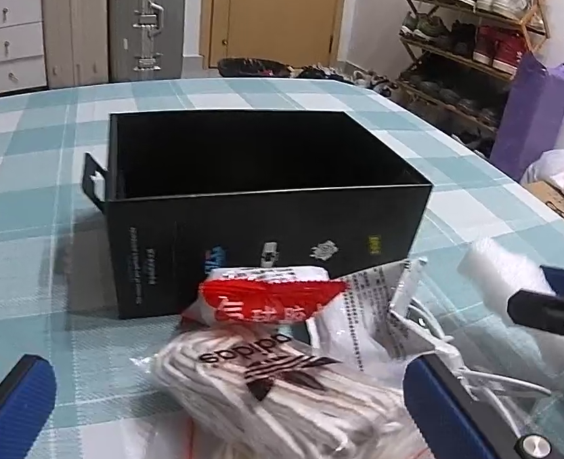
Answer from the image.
**Question:** Which is further into the scene, the spot at [214, 18] or the spot at [533, 401]?
**Answer:** the spot at [214, 18]

**Question:** How far does the camera sit from the spot at [493, 11]?
**Answer:** 1251 millimetres

**Question:** What's the range from the camera to the spot at [250, 317]?
**Answer:** 173 millimetres

